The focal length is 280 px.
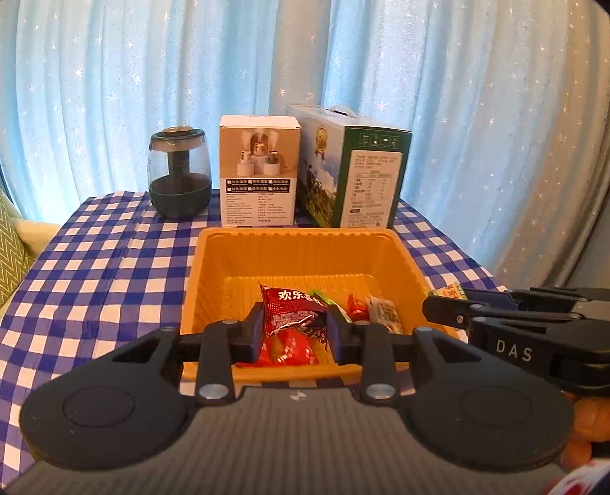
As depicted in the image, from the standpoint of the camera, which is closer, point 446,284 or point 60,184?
point 446,284

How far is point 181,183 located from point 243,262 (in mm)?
219

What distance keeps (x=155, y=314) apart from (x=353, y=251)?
0.916 ft

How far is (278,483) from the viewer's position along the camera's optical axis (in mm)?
35

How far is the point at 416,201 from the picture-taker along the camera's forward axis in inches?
32.90

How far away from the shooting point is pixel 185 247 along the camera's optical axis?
0.438 meters

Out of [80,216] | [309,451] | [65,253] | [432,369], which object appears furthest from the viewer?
[80,216]

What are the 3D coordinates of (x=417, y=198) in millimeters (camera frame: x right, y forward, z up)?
(374, 828, 135)

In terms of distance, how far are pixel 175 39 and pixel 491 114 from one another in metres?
0.903

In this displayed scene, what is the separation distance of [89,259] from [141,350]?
421 millimetres

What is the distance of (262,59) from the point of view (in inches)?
25.70

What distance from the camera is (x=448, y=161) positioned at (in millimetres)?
736

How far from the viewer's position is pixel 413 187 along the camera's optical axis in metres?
0.819

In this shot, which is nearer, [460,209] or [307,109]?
[307,109]

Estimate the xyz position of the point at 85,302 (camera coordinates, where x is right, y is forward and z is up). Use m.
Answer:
(-0.289, 0.302, -0.084)

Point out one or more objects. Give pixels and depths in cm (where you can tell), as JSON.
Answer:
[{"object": "blue-and-white cloth", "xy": [95, 266], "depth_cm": 36.6}, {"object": "dark-and-white wrapped snack", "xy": [385, 312], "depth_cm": 32.2}, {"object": "orange plastic tray", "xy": [305, 248], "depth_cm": 38.3}, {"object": "dark glass jar", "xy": [178, 175]}, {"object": "green carton", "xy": [354, 167], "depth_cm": 40.9}, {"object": "red snack packet", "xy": [291, 310], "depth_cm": 15.2}]

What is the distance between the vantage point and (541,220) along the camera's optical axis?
830 mm

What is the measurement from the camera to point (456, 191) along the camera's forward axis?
0.789 meters
